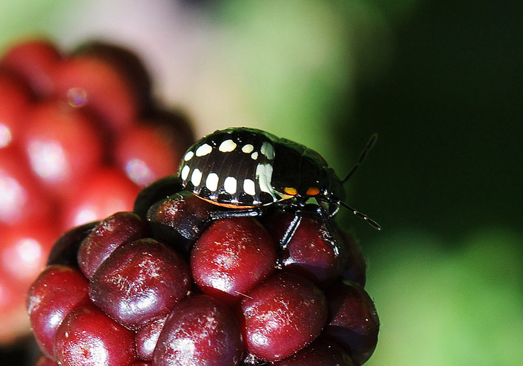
Give me the longest visible dimension of the insect at column 264, row 176. Measure in inches. Digits only.

0.4

How far is the insect at column 264, row 176 from me, looking through this camera in inches? Digits only.

1.4

